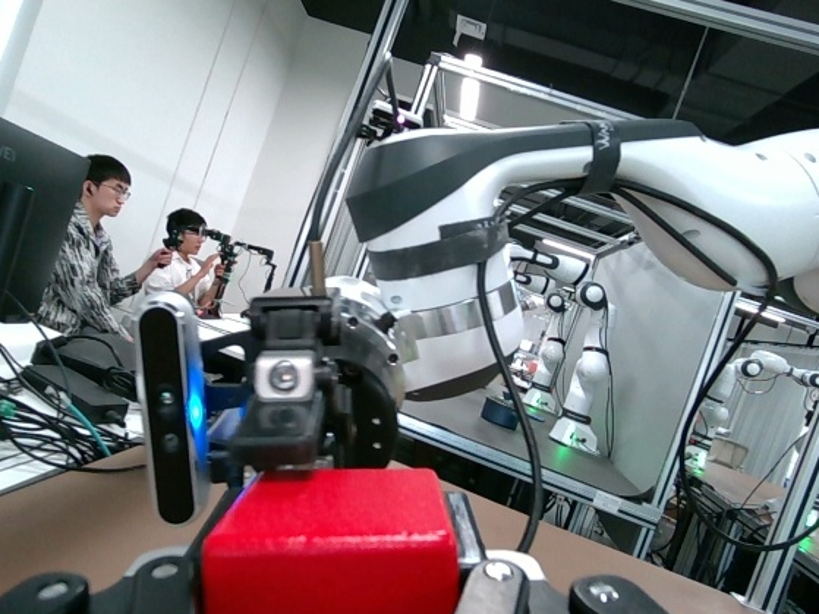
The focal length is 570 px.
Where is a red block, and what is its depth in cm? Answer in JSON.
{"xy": [325, 559], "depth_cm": 10.3}
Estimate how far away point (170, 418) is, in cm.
17.6
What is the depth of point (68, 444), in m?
0.823
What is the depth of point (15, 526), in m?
0.601
